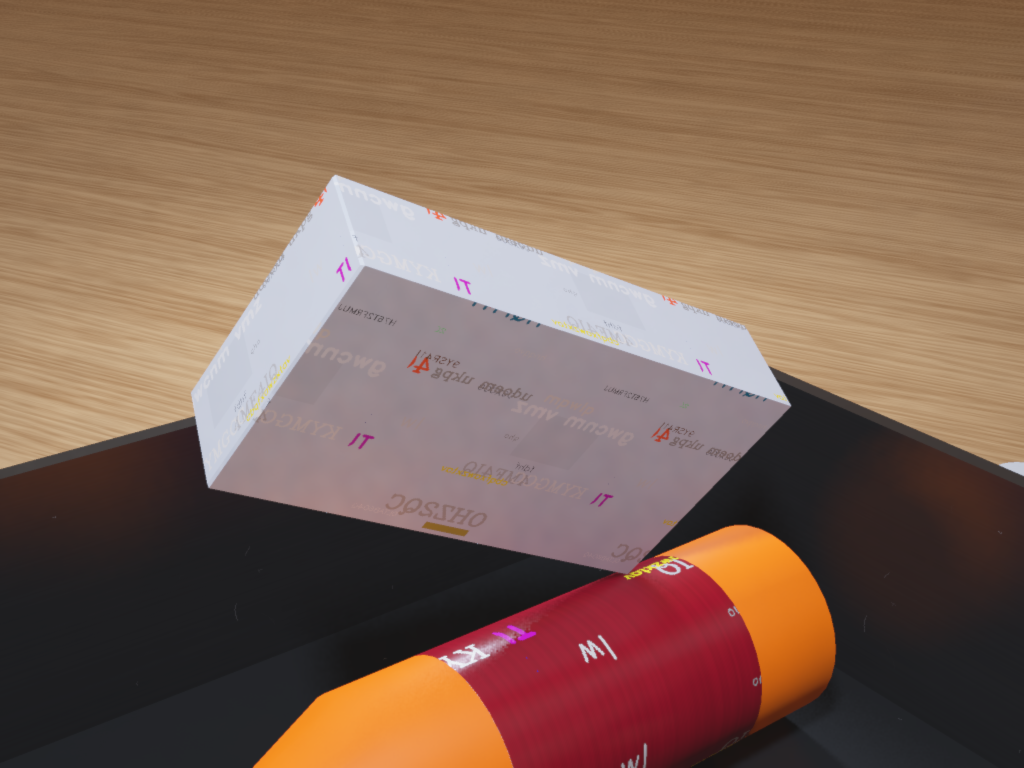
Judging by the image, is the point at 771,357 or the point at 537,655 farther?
the point at 771,357

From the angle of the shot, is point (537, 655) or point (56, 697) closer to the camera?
point (537, 655)

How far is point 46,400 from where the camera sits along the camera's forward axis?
844 millimetres

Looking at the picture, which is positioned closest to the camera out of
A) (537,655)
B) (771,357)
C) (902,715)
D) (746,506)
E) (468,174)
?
(537,655)

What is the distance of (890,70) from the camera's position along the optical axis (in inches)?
70.12

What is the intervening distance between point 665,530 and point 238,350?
6.82 inches

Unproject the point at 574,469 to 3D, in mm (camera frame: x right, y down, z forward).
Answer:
(21, 29, 467)

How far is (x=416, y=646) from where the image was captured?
0.61 metres

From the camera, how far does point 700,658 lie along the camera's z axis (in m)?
0.49

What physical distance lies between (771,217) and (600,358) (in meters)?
0.80

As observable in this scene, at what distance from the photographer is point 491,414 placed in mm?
435

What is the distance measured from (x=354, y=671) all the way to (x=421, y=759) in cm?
16.1

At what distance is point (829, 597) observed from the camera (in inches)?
23.08

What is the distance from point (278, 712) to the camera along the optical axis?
56.3cm

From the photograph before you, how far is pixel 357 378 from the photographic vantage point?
407mm

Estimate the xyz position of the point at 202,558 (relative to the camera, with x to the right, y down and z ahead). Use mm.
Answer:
(-124, 70, 559)

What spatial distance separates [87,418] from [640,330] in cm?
47.3

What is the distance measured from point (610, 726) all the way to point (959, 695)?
15.9cm

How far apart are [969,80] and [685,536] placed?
1.26m

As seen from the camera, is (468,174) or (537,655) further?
(468,174)

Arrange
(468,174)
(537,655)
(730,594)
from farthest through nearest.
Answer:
1. (468,174)
2. (730,594)
3. (537,655)

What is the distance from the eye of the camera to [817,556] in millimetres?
586

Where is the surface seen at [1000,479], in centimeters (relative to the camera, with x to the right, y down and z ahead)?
(17.5, 3.4, 50.2)
